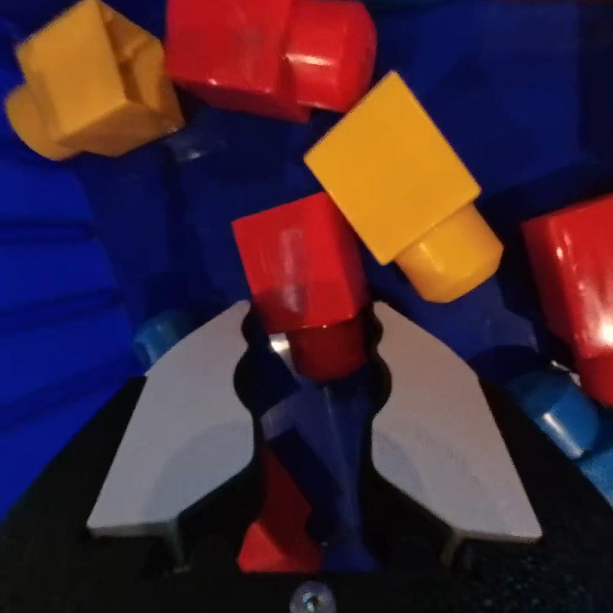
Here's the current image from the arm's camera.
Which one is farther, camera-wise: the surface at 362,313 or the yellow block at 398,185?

The surface at 362,313.

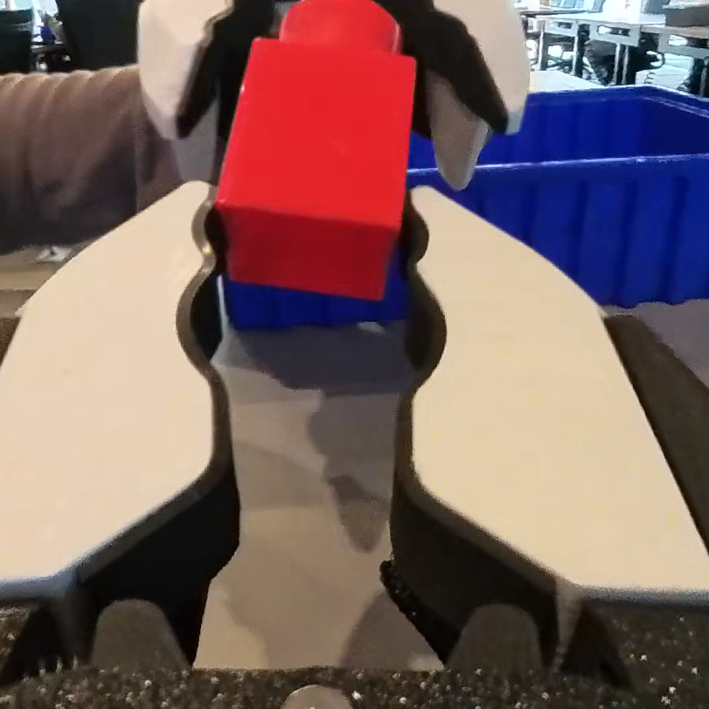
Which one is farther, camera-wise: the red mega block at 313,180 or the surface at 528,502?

The red mega block at 313,180.

